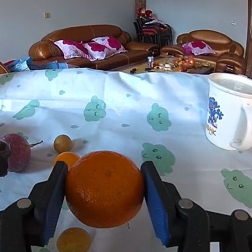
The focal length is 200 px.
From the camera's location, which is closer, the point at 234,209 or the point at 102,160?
the point at 102,160

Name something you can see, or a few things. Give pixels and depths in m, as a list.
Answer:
- mug [232,115]: 0.240 m
- orange [105,189]: 0.095 m
- bench [196,182]: 0.216 m

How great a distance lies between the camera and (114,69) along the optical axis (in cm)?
226.4

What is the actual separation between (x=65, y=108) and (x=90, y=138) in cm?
11.8

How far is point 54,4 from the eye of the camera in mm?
2447

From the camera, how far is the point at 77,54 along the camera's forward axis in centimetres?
228.2

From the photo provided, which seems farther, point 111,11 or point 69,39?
point 111,11

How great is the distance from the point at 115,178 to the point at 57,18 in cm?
318.7

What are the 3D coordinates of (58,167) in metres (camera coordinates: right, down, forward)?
(-0.038, 0.024, 0.105)

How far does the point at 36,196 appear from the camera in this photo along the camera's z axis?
0.079 m

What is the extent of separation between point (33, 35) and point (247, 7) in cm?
396.4

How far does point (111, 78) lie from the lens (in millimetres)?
392

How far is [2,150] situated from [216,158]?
0.262 meters

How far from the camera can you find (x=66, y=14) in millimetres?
2686

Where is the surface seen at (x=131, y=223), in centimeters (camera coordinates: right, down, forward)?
(0.7, 9.4, 17.1)

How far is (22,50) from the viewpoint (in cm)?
230.9

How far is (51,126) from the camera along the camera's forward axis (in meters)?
0.320

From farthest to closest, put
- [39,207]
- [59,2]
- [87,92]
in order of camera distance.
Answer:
1. [59,2]
2. [87,92]
3. [39,207]
